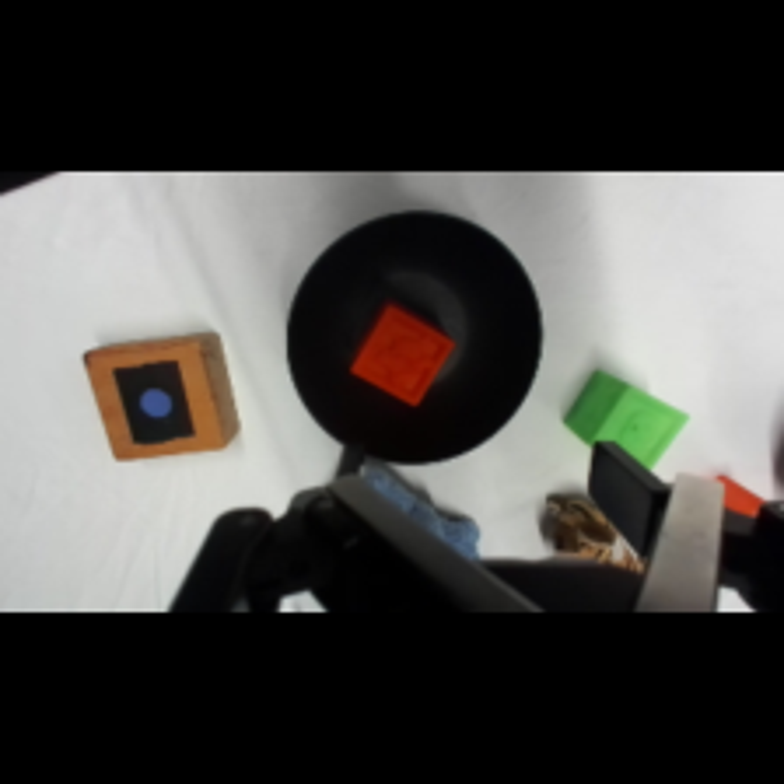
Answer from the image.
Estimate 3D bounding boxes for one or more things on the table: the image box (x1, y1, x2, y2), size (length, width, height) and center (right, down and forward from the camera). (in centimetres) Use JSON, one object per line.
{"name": "wooden block", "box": [84, 332, 238, 462], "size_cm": [9.1, 8.9, 3.8], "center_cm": [-17.4, 0.2, 33.6]}
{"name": "green block", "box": [567, 371, 690, 469], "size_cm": [6.5, 5.2, 4.9], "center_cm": [18.4, 2.0, 34.3]}

